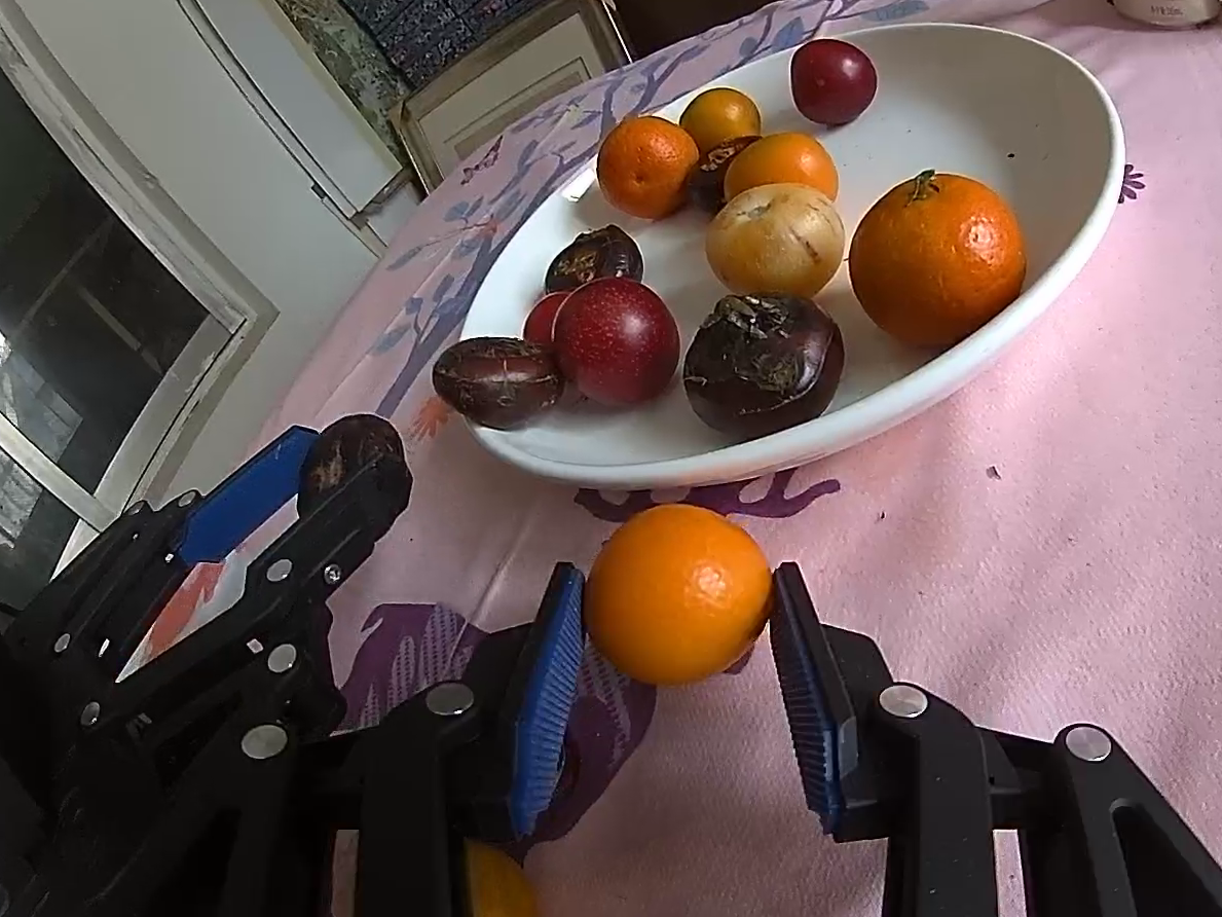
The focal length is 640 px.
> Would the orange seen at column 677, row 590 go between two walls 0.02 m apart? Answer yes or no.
no
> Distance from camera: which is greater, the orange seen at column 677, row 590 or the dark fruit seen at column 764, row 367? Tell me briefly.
The dark fruit is the more distant one.
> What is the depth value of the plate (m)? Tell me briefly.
0.20 m or so.
